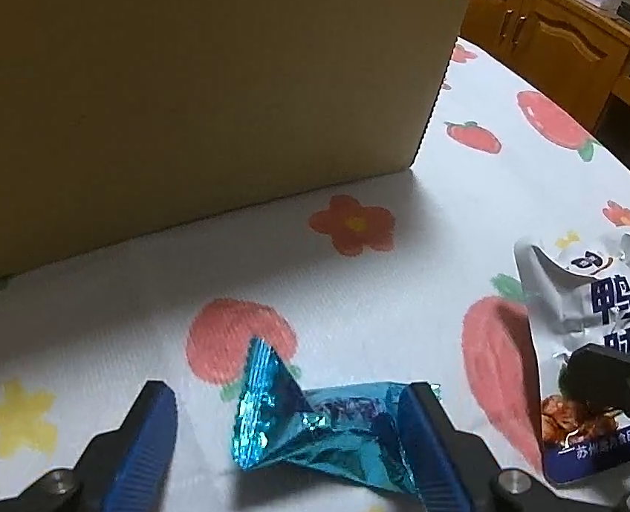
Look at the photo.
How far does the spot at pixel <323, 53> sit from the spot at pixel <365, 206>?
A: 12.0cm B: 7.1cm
B

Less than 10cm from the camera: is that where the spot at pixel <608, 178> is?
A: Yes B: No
B

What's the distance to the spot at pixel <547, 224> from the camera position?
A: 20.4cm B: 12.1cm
A

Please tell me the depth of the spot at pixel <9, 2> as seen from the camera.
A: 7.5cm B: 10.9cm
A

